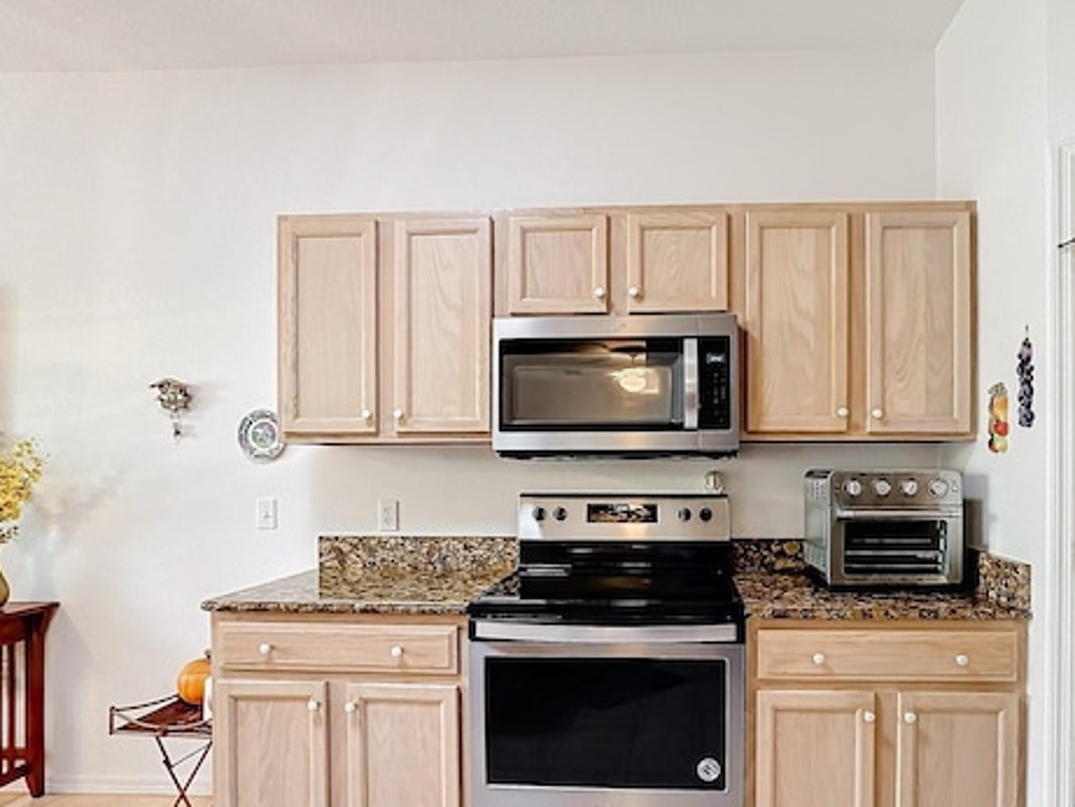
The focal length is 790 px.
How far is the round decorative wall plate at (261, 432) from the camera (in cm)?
300.6
